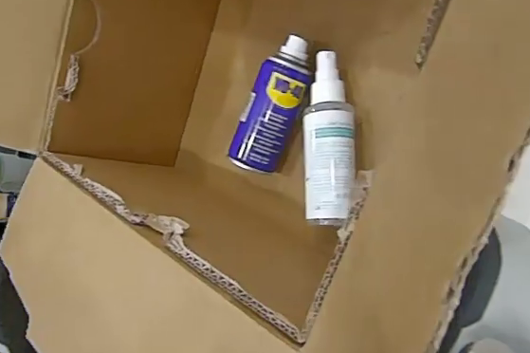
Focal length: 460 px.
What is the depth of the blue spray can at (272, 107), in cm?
39.5
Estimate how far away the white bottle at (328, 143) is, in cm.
36.8
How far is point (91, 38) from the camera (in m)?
0.406
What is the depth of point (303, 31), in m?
0.408
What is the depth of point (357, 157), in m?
0.373
